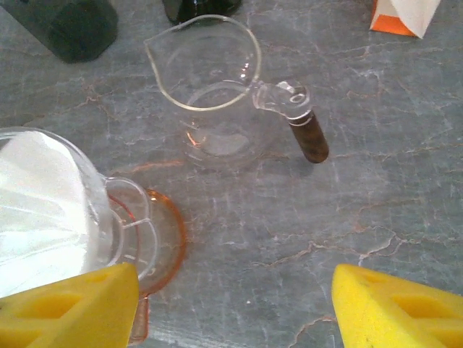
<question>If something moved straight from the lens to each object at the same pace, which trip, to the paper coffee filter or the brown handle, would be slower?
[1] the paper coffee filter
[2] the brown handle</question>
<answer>2</answer>
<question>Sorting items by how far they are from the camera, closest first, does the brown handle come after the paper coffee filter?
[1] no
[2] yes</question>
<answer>2</answer>
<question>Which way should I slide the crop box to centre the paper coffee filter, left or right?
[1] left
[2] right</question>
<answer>1</answer>
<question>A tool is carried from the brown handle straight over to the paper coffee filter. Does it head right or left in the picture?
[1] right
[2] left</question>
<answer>2</answer>
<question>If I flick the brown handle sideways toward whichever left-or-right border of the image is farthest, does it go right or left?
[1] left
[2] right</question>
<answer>1</answer>
